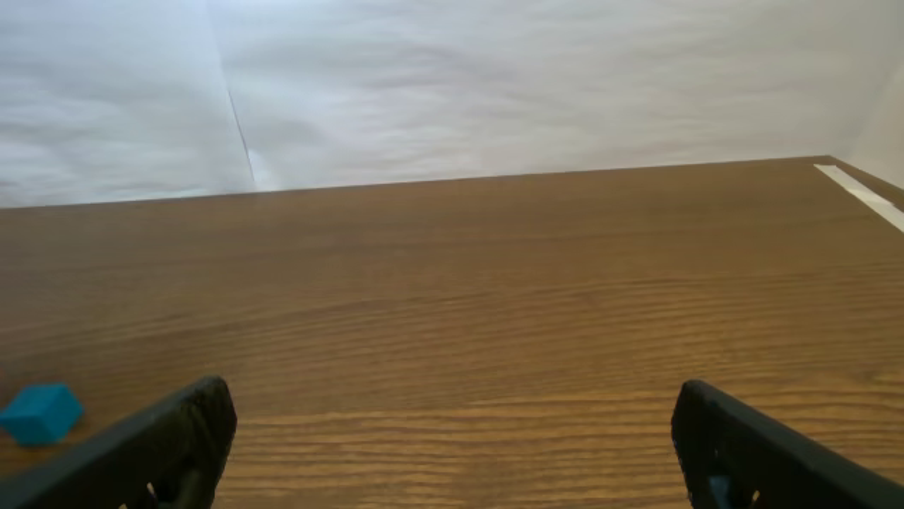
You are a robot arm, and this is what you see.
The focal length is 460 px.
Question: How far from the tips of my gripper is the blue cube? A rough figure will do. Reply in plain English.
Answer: approx 0.33 m

